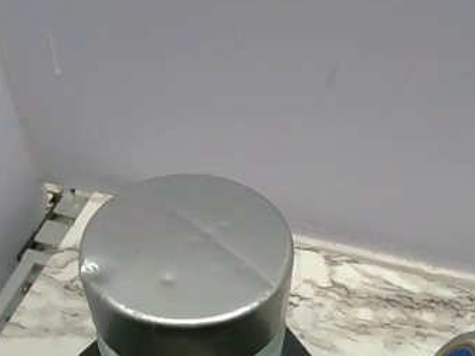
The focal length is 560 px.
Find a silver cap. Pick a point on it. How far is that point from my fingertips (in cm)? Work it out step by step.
Where the fingertips would meet: at (202, 331), depth ≈ 14.9 cm
Silver cap: at (186, 254), depth ≈ 9.2 cm
Ahead = object depth − fingertip depth = 9.2 − 14.9 = -5.7 cm
Right of the fingertips ≈ 0.0 cm
Down from the fingertips ≈ -2.0 cm
Total distance = √(ahead² + right² + down²) = √((-5.7)² + 0.0² + (-2.0)²) = 6.0 cm
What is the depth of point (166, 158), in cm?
39.1
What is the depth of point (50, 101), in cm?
37.8
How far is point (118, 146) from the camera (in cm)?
39.5
